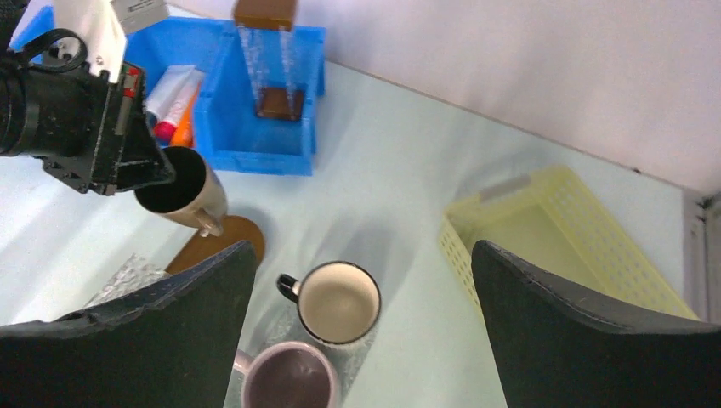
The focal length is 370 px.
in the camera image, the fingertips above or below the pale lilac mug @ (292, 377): above
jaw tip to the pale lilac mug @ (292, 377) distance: 33.4 cm
